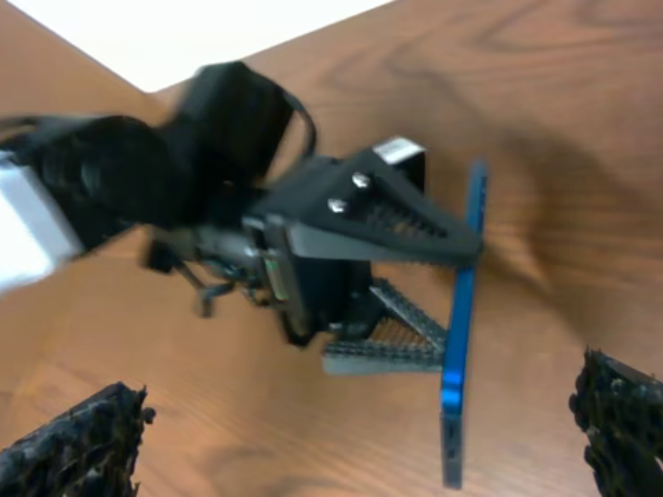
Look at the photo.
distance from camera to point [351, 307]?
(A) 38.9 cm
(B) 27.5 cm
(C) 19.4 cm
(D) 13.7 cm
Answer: (B) 27.5 cm
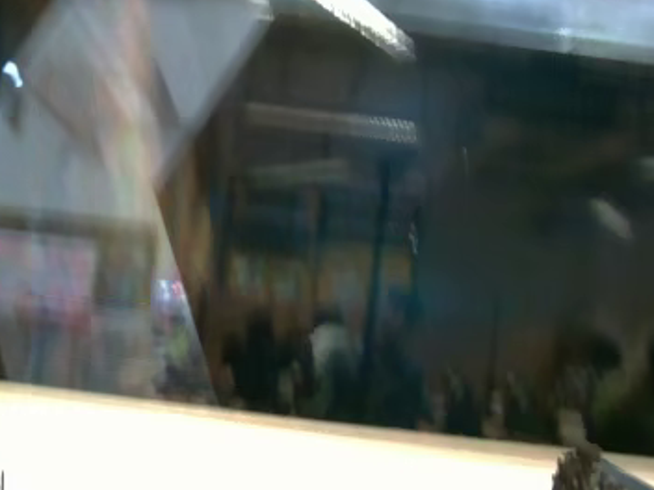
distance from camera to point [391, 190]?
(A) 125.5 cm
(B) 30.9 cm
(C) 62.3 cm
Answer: (C) 62.3 cm
